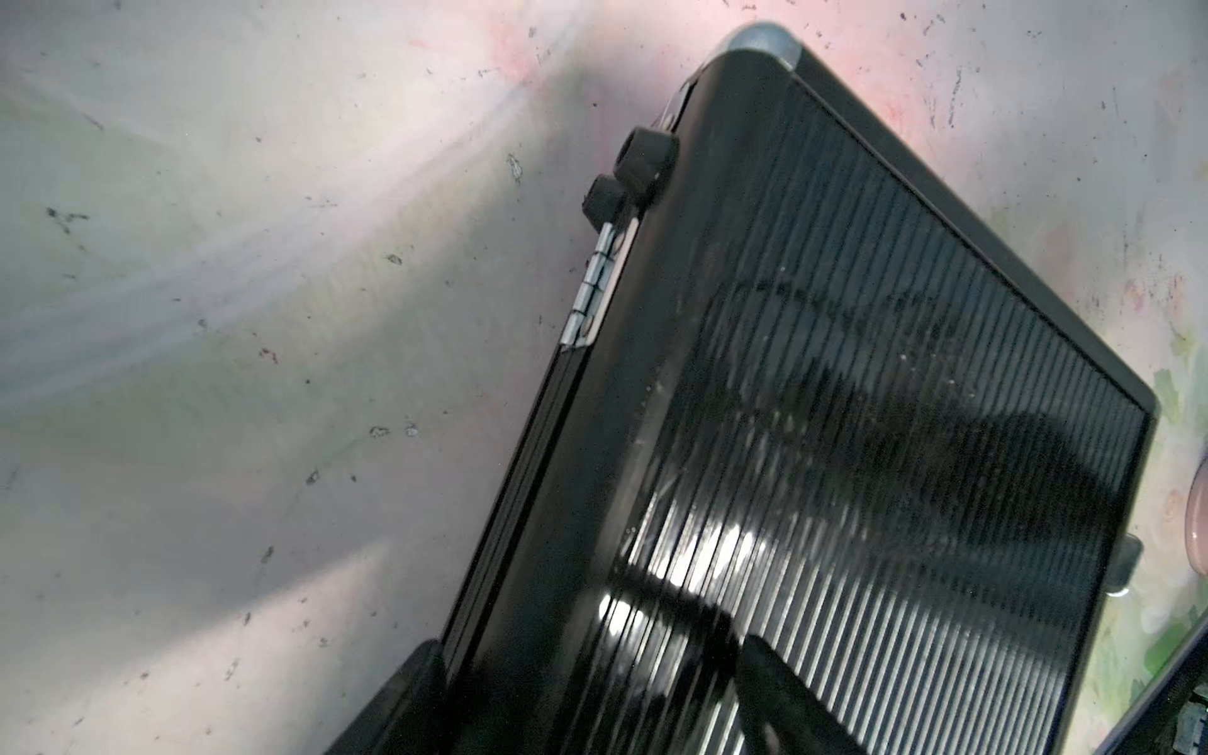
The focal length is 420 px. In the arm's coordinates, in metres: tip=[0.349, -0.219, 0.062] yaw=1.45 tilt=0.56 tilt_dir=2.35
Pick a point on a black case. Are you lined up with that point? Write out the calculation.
Black case: at (881, 358)
Where the gripper would land: (597, 627)
Error right in the image: about 0.073 m
Error up in the image: about 0.057 m
Image right, in the arm's axes = (cos(yaw), sin(yaw)) = (cos(1.45), sin(1.45)) = (0.121, 0.993)
Image up, in the arm's axes = (-sin(yaw), cos(yaw)) = (-0.993, 0.121)
Move = error right * image right + error up * image up = 0.073 * (0.121, 0.993) + 0.057 * (-0.993, 0.121) = (-0.048, 0.079) m
Goal = tip + move = (0.349, -0.219) + (-0.048, 0.079) = (0.301, -0.140) m
Length of the move = sqrt((-0.048)^2 + 0.079^2) = 0.092 m
Lined up (within 0.02 m)? 0.092 >= 0.02, so no
